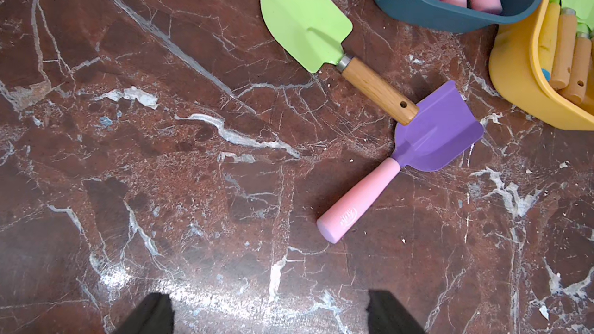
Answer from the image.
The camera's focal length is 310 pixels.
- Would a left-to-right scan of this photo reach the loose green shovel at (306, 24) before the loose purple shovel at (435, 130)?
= yes
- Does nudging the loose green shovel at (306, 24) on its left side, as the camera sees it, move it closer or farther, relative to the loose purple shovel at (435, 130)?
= closer
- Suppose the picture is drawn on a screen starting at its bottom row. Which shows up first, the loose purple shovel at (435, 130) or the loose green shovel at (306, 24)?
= the loose purple shovel
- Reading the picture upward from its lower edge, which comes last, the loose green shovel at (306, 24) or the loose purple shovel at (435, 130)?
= the loose green shovel
